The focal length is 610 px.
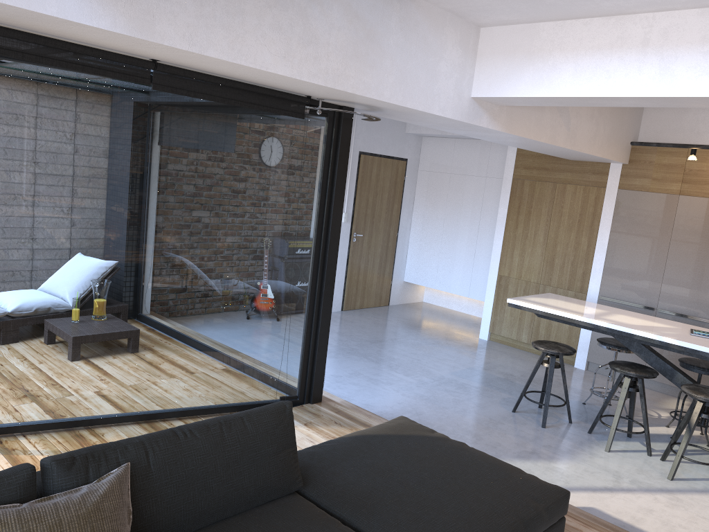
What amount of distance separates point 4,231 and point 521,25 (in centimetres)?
325

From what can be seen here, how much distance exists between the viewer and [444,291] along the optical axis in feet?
30.6

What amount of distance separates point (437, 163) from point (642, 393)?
4822 millimetres

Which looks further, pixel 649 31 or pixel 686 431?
pixel 686 431

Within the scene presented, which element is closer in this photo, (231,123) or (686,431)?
(231,123)

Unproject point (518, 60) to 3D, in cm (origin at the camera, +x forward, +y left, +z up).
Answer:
(388, -104, 136)

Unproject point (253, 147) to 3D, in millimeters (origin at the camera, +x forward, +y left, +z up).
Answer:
(3801, 624, 789)

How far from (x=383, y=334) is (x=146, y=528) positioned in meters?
5.43

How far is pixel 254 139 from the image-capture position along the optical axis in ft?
12.4

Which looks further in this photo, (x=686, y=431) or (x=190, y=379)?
(x=686, y=431)

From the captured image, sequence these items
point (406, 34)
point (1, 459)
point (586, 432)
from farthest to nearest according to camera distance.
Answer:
point (586, 432) > point (406, 34) > point (1, 459)

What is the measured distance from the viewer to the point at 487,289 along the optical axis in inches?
297

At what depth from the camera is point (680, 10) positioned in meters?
3.24

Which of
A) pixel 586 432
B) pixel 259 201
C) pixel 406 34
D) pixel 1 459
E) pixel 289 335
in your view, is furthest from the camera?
pixel 586 432

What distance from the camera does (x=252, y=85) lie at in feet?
11.1

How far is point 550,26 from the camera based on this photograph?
12.2 ft

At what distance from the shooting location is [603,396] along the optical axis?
5.46m

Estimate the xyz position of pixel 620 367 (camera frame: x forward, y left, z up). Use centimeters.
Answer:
(462, -200, -69)

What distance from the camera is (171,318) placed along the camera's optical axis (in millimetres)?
3758

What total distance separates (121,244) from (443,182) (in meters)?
5.79

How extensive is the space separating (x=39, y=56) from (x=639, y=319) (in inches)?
184

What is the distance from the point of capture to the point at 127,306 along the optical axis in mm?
3614

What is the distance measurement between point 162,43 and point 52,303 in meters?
1.68
